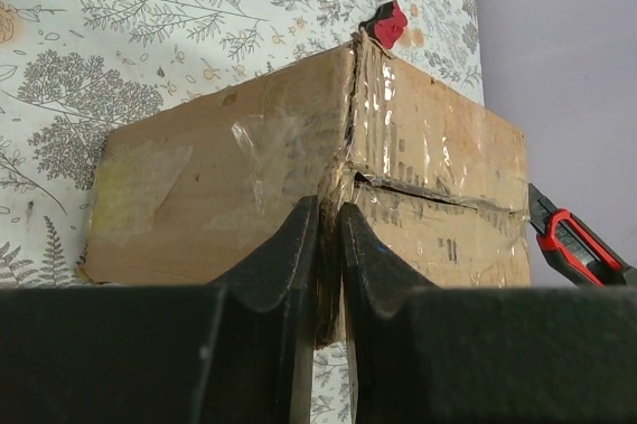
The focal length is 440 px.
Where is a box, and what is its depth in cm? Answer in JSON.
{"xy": [198, 180], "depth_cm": 19.4}
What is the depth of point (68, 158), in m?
0.28
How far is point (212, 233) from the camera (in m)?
0.18
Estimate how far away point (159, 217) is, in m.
0.21
